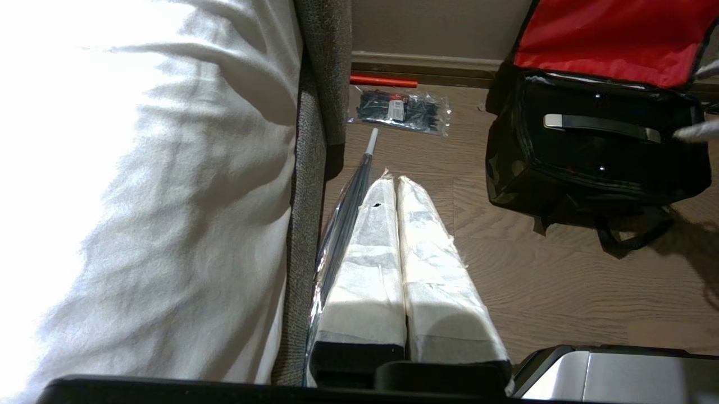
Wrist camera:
Can you tell how far the point at (x=634, y=306) is from the camera, in centimeters?
=> Roughly 68.5 cm.
The point at (x=101, y=76) — depth, in centimeters?
=> Roughly 16.7 cm.
Is it the point at (x=492, y=137) or the point at (x=629, y=370) that's closer to the camera?
=> The point at (x=629, y=370).
Which is closer: the point at (x=423, y=53), the point at (x=119, y=259)?
=> The point at (x=119, y=259).
